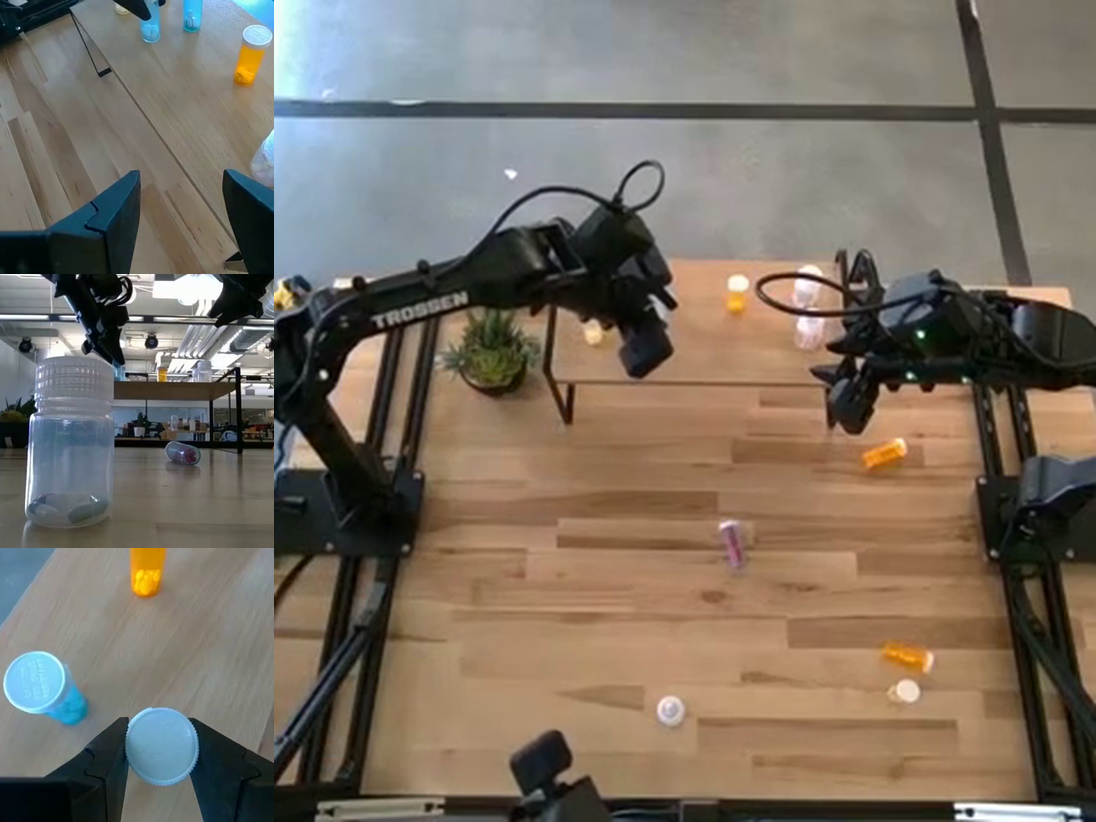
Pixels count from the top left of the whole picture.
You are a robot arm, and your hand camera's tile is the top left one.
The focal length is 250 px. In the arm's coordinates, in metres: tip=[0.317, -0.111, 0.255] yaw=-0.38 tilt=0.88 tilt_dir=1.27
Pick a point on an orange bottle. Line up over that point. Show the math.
Orange bottle: at (253, 55)
Spot straight below the gripper: (188, 246)
Error right in the picture ≈ 0.067 m
Error up in the picture ≈ 0.146 m
Picture right, in the arm's axes = (cos(yaw), sin(yaw)) = (cos(-0.38), sin(-0.38)) = (0.929, -0.371)
Picture up, in the arm's axes = (-sin(yaw), cos(yaw)) = (0.371, 0.929)
Move = error right × picture right + error up × picture up = 0.067 × (0.929, -0.371) + 0.146 × (0.371, 0.929) = (0.116, 0.111) m
New position = tip + move = (0.317, -0.111) + (0.116, 0.111) = (0.433, 0.000) m
Length of the move = √(0.116² + 0.111²) = 0.161 m
Already lined up (within 0.02 m)? 0.161 ≥ 0.02, so no
